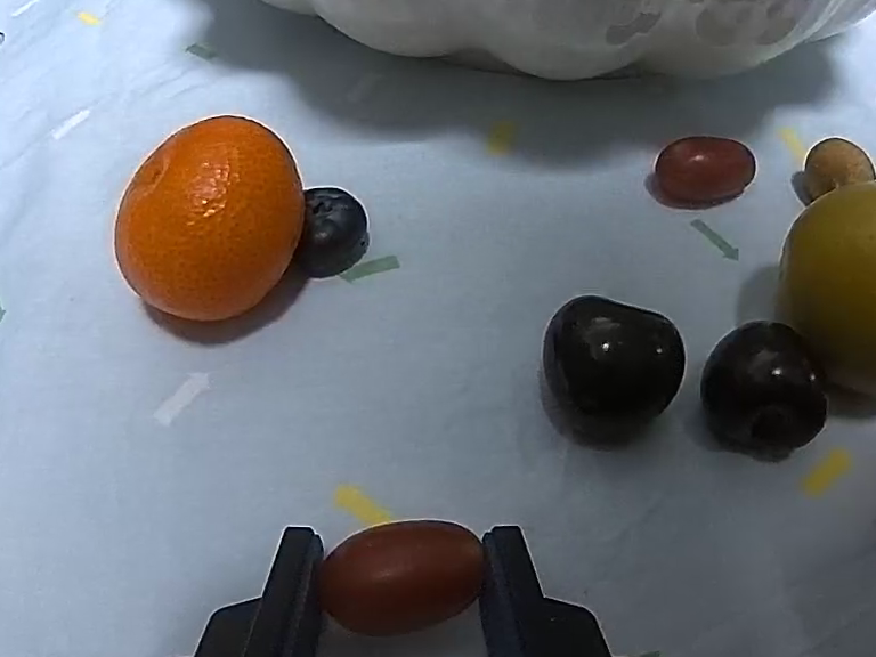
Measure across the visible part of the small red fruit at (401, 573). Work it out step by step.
Physical size ≈ 2.0 cm
Edge pixels: (398, 520), (406, 634)
Size in the image = √((406 - 398)² + (634 - 520)²) = 114 px
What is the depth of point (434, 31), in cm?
16.5
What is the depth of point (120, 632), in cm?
12.1
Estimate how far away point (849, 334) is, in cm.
12.1
